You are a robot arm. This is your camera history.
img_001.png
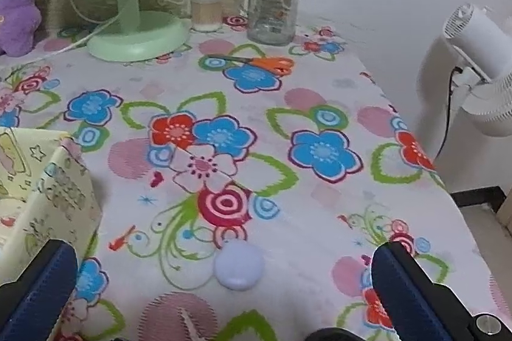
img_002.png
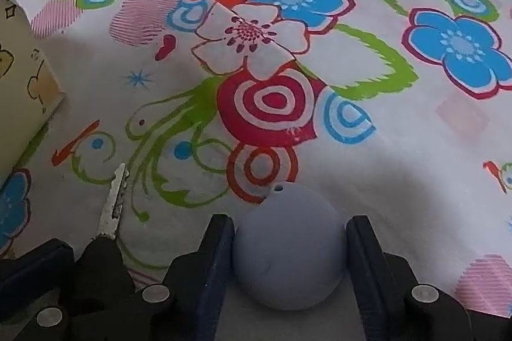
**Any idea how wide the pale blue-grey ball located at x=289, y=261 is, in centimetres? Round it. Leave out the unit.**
4

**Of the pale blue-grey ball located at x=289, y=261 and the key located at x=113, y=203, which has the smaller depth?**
pale blue-grey ball

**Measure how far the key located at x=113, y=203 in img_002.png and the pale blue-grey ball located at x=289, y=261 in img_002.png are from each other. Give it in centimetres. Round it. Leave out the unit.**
8

